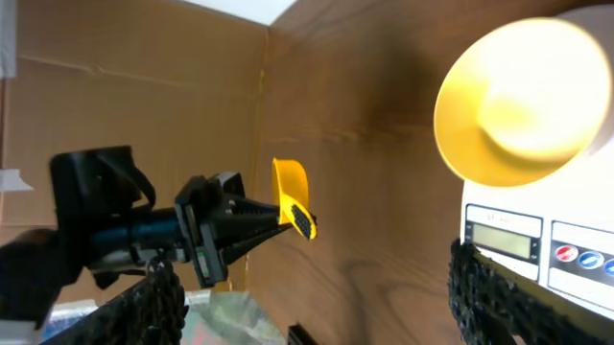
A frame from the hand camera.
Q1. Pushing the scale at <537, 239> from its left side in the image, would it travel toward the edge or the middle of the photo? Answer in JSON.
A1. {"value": "the edge"}

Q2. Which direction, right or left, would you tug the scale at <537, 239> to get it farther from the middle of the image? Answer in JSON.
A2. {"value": "right"}

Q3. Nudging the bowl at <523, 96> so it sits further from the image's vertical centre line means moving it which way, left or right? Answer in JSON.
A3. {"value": "right"}

